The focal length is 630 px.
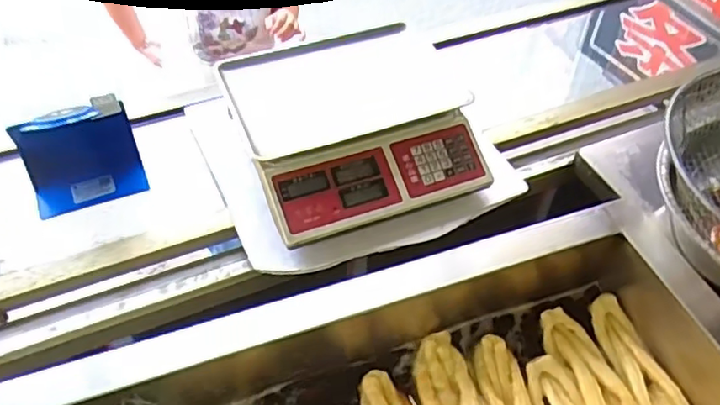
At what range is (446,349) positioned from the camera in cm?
85.7

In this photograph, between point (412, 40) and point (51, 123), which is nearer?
point (51, 123)

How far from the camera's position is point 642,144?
103.5cm

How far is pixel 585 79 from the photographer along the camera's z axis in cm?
193.1

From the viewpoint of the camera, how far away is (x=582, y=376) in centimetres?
84.2

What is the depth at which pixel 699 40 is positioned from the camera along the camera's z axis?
1.56 meters

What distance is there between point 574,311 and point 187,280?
55.8 cm

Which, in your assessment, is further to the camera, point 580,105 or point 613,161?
point 580,105

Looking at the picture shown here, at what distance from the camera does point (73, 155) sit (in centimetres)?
95.0

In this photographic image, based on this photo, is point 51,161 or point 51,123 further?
point 51,161

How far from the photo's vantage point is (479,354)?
855 mm

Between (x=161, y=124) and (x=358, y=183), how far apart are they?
378mm

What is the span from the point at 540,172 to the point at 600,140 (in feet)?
0.37

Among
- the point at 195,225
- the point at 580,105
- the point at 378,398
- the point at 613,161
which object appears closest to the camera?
the point at 378,398

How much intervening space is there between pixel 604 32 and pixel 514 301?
1.18m

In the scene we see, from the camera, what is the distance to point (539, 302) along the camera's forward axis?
96.4 centimetres

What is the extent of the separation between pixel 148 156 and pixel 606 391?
2.498ft

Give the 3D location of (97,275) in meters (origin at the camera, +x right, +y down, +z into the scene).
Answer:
(-0.362, 0.100, 0.863)

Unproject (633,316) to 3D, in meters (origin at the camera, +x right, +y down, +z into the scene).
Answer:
(0.398, 0.166, 0.910)

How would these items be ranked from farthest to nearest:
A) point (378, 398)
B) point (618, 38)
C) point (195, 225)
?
point (618, 38) > point (195, 225) > point (378, 398)

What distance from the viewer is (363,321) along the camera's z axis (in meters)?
0.92

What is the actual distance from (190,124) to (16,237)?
0.31 metres

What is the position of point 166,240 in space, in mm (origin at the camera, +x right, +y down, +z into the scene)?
(-275, 54, 892)
